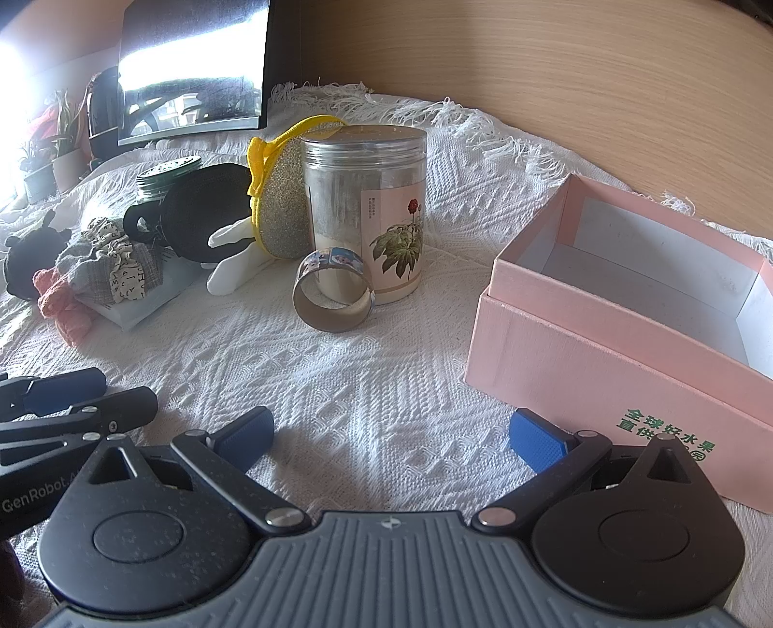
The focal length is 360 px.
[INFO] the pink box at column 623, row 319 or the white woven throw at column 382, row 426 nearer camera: the pink box
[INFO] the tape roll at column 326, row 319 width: 4.3 centimeters
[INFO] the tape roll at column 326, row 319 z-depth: 19.6 centimeters
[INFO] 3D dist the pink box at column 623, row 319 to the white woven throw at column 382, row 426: 10.6 centimeters
